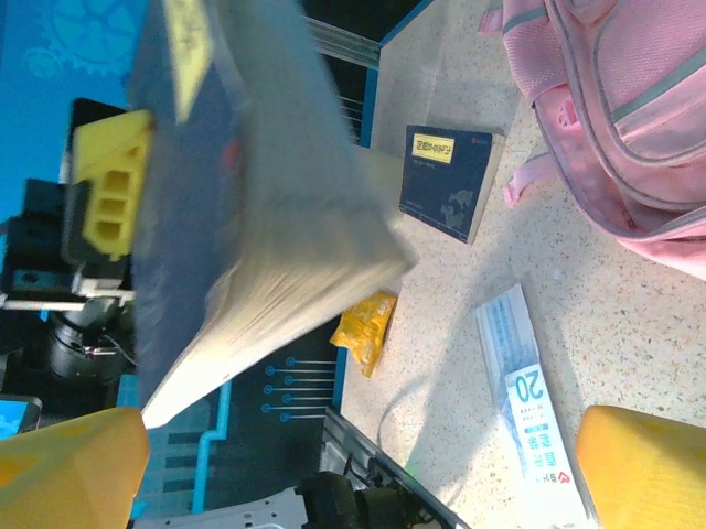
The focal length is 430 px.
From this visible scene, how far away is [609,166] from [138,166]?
11.90 inches

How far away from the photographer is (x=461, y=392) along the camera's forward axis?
0.507 metres

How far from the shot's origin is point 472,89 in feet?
1.808

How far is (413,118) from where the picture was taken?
0.686 metres

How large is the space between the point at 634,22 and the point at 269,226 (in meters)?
0.323

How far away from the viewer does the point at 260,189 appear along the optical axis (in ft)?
0.283

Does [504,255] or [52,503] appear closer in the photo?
[52,503]

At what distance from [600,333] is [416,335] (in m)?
0.280

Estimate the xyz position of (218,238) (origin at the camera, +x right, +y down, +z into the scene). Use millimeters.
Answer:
(-29, -6, 91)

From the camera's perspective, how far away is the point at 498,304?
46.4 centimetres

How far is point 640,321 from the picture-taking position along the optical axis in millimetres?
327

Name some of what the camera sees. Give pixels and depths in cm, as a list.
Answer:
- book (255, 198): 8.5 cm
- yellow packet (364, 324): 68.3 cm

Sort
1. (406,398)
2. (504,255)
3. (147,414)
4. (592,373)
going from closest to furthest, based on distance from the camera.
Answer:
(147,414) < (592,373) < (504,255) < (406,398)

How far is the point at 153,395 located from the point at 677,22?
0.345 meters

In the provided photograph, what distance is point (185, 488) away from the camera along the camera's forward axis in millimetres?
768

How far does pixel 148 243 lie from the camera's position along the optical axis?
0.546 ft

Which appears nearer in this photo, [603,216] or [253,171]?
[253,171]

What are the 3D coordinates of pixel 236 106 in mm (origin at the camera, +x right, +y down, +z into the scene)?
(-26, -36, 95)
